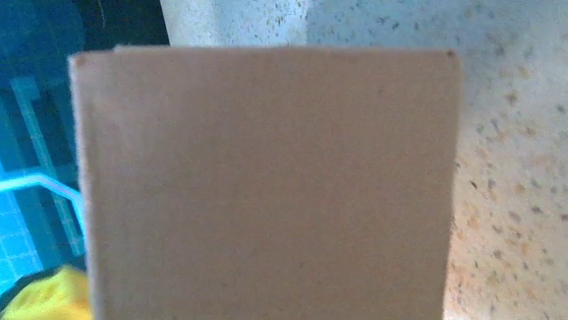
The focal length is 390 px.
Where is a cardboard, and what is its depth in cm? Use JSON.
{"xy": [266, 186], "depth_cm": 4.6}
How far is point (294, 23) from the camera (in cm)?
17.4
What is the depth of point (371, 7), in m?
0.12
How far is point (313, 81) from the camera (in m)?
0.04
